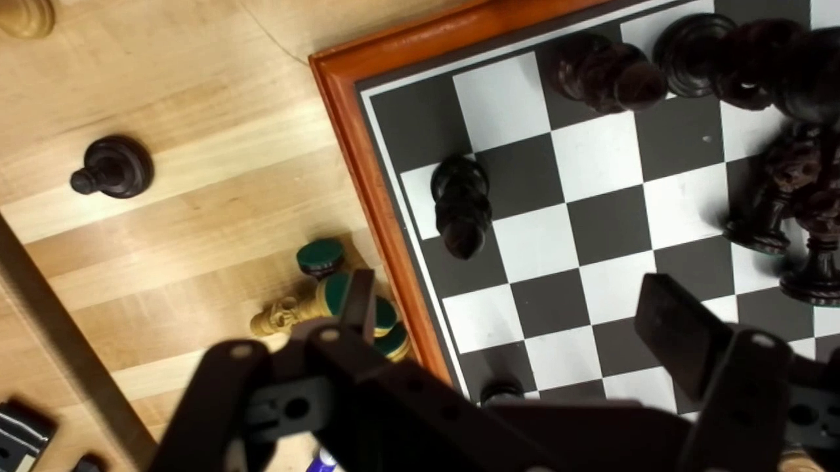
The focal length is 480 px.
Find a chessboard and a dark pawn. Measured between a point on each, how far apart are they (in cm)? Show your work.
Chessboard: at (617, 184), depth ≈ 24.8 cm
Dark pawn: at (462, 221), depth ≈ 18.4 cm
Offset across the image ≈ 8.8 cm
Depth offset = 24.8 - 18.4 = 6.4 cm
Straight-line distance = √(offset across the image² + depth offset²) = √(8.8² + 6.4²) = 10.9 cm
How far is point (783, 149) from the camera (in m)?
0.23
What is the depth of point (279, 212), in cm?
28.6
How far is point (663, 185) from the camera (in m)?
0.25
